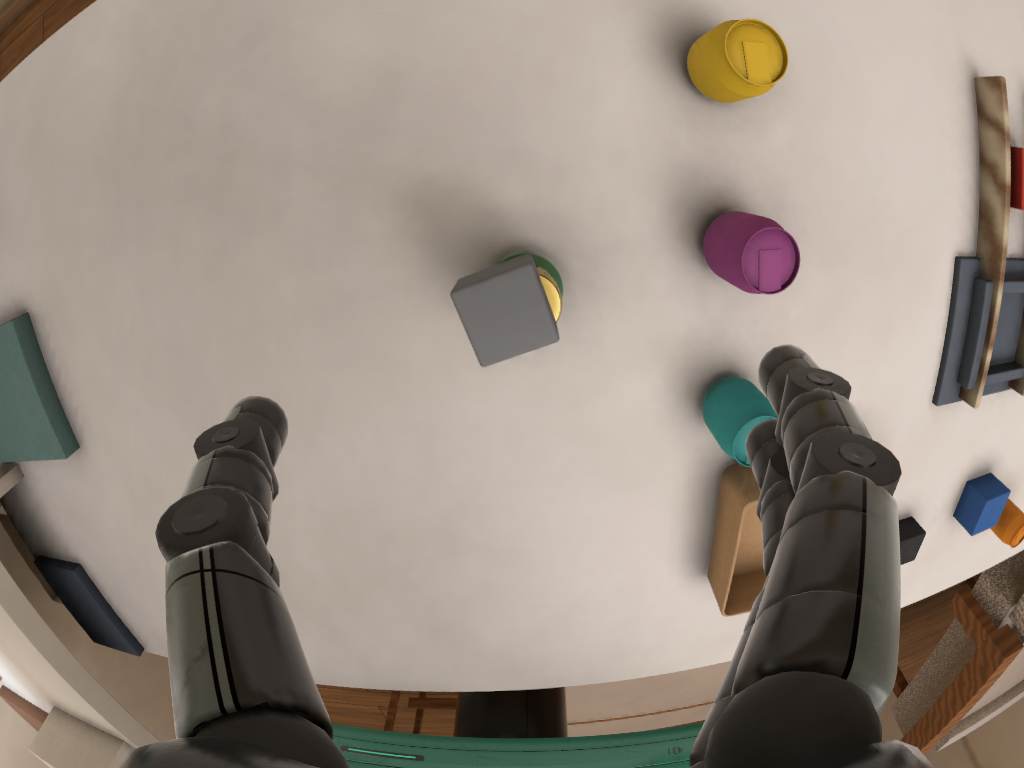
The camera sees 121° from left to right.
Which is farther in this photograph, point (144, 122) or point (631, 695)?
point (631, 695)

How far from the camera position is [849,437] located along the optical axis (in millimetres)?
72

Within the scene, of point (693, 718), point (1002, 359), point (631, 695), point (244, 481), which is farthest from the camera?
point (693, 718)

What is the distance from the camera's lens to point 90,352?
317 millimetres

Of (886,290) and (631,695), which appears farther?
(631,695)

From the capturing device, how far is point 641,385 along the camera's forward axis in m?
0.320

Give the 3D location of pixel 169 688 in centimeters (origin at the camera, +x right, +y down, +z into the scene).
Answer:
(-146.5, 130.3, 142.7)

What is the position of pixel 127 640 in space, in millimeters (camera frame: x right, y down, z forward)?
(-566, 378, 487)

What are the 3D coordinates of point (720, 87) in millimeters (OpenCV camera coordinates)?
(109, -156, 206)

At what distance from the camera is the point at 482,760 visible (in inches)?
17.17

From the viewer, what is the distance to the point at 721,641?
442mm

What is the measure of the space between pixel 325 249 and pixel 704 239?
0.234 metres

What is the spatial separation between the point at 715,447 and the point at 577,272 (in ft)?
0.551

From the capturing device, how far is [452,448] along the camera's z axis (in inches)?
13.50

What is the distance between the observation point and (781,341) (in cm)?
30.4

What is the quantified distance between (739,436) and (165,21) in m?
0.480

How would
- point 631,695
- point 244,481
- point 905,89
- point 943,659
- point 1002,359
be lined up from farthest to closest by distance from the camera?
point 631,695 → point 943,659 → point 1002,359 → point 905,89 → point 244,481

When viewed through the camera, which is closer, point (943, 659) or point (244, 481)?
point (244, 481)

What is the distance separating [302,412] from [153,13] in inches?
12.97

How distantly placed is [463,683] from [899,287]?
0.571m

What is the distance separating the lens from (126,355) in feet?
1.042

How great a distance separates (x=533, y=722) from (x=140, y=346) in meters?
0.632

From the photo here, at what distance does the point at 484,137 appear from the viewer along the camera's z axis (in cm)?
25.7
